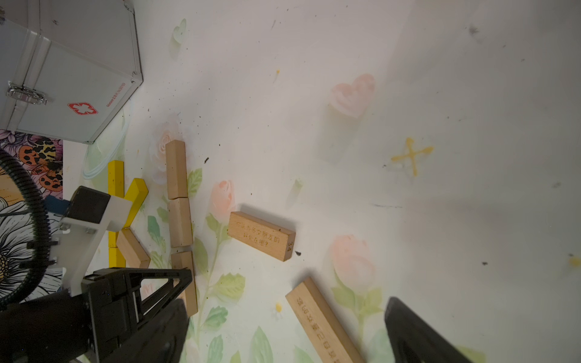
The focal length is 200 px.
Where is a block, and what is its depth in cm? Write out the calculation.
Position in the image: (333, 345)
Opposite edges: (308, 337), (337, 319)
Apparent size = √((337 − 308)² + (337 − 319)²) = 34 px
Real size ≈ 2.8 cm
Distance = focal length × real size ÷ apparent size = 200 × 2.8 ÷ 34 = 16.5 cm
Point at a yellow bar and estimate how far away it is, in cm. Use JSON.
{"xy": [138, 191], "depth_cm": 33.0}
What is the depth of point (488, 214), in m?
0.129
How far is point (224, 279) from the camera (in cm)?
24.4
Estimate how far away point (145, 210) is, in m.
0.344
